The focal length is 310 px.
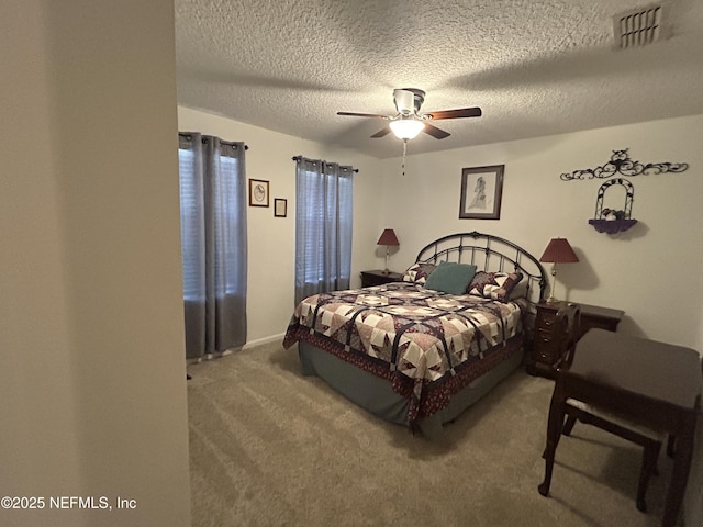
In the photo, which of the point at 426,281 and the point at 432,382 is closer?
the point at 432,382

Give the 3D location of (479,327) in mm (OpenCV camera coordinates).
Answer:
(1034, 519, 2518)

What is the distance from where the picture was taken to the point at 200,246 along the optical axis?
9.91 ft

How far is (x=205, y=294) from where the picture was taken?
3129mm

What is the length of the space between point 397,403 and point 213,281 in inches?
83.6

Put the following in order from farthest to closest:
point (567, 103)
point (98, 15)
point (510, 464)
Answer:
point (567, 103) > point (510, 464) > point (98, 15)

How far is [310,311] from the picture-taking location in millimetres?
2857

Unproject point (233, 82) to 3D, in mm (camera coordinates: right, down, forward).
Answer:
(-878, -1344, 2318)

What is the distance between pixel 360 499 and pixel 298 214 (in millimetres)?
2965

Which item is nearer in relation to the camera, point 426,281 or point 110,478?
point 110,478

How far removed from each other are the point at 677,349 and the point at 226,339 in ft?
11.9

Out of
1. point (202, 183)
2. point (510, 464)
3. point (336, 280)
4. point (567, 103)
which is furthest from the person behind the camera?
point (336, 280)

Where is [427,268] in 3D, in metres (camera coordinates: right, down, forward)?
(0.98, 0.06, 4.01)

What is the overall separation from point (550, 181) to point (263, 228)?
10.6ft

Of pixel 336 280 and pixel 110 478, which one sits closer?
pixel 110 478

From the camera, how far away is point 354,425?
2260mm

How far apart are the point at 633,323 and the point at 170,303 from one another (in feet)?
12.5

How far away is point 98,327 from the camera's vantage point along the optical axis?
62 cm

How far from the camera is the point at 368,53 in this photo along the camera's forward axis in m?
1.83

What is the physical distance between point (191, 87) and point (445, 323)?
2.67 metres

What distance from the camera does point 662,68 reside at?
1.89 metres

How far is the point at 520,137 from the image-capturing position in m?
3.49

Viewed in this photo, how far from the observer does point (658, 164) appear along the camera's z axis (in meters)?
2.77
